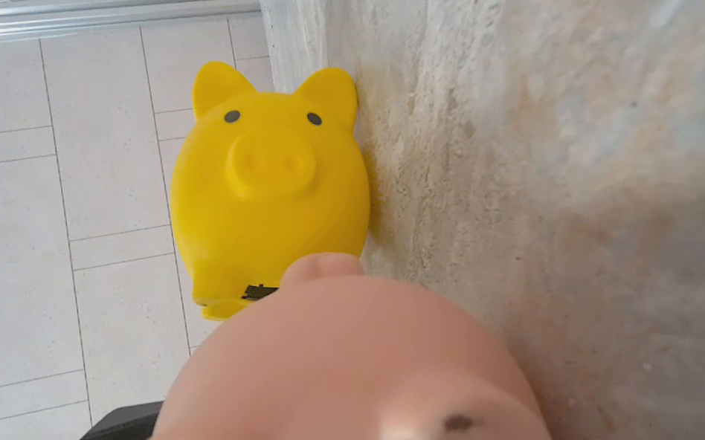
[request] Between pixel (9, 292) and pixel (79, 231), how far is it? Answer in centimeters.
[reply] 11.5 cm.
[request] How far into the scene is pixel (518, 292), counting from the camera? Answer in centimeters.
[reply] 13.3 cm.
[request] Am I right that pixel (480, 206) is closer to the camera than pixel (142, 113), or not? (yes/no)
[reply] Yes.
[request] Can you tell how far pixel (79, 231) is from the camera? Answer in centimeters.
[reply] 69.4 cm.
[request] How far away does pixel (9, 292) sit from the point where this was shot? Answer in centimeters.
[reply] 66.5 cm.
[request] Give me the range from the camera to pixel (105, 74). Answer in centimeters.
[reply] 74.0 cm.
